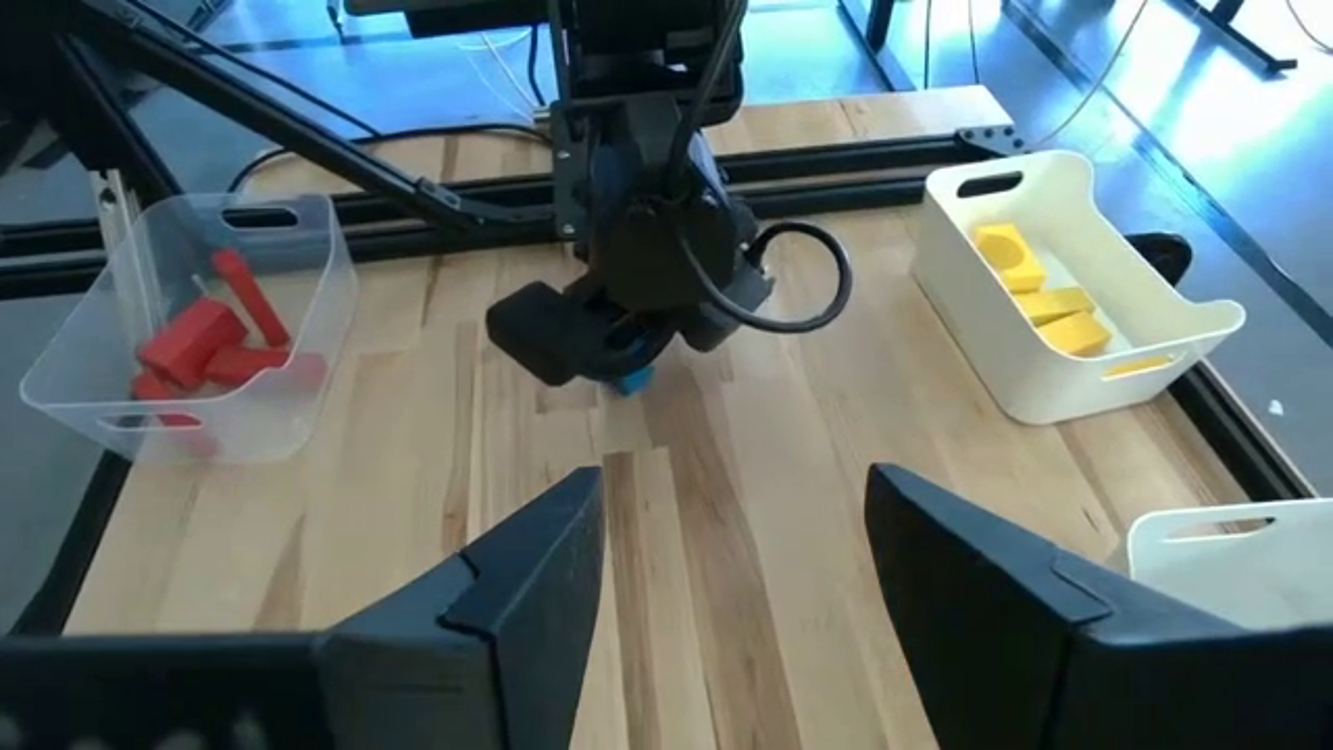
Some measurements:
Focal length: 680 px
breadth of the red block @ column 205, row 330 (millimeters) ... 41
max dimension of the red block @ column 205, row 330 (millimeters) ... 64
